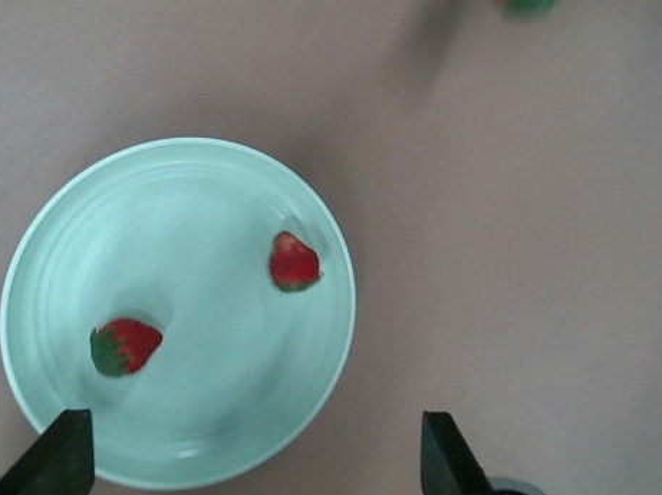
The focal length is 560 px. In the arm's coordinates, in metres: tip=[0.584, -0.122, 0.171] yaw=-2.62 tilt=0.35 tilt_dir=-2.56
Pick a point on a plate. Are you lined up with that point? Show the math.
Plate: pixel (157, 236)
Where the gripper would land: (175, 302)
Gap right in the image ~ -0.009 m
Gap up in the image ~ 0.039 m
Image right, in the arm's axes = (cos(yaw), sin(yaw)) = (cos(-2.62), sin(-2.62)) = (-0.867, -0.498)
Image up, in the arm's axes = (-sin(yaw), cos(yaw)) = (0.498, -0.867)
Move = gap right * image right + gap up * image up = -0.009 * (-0.867, -0.498) + 0.039 * (0.498, -0.867) = (0.027, -0.029) m
New position = tip + move = (0.584, -0.122) + (0.027, -0.029) = (0.611, -0.151) m
Distance to move = sqrt(0.027**2 + (-0.029)**2) = 0.040 m
Lined up (within 0.02 m)? 0.040 >= 0.02, so no
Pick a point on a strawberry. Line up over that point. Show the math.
Strawberry: pixel (125, 342)
Where the gripper would land: (175, 302)
Gap right in the image ~ -0.031 m
Gap up in the image ~ -0.013 m
Image right, in the arm's axes = (cos(yaw), sin(yaw)) = (cos(-2.62), sin(-2.62)) = (-0.867, -0.498)
Image up, in the arm's axes = (-sin(yaw), cos(yaw)) = (0.498, -0.867)
Move = gap right * image right + gap up * image up = -0.031 * (-0.867, -0.498) + (-0.013) * (0.498, -0.867) = (0.020, 0.027) m
New position = tip + move = (0.584, -0.122) + (0.020, 0.027) = (0.604, -0.095) m
Distance to move = sqrt(0.020**2 + 0.027**2) = 0.034 m
Already lined up (within 0.02 m)? 0.034 >= 0.02, so no
